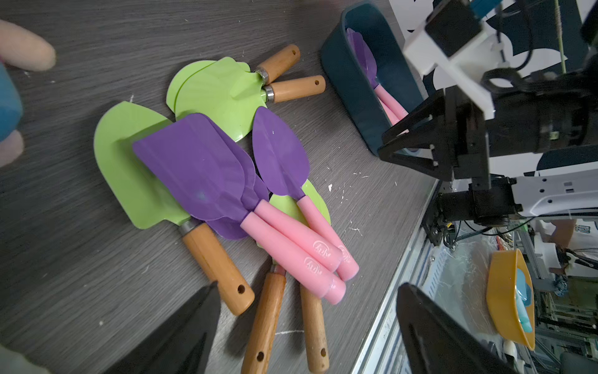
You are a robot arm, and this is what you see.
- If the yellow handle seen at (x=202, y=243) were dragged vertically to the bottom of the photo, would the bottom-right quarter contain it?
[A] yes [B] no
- [B]
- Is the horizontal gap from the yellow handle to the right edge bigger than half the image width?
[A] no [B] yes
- [B]
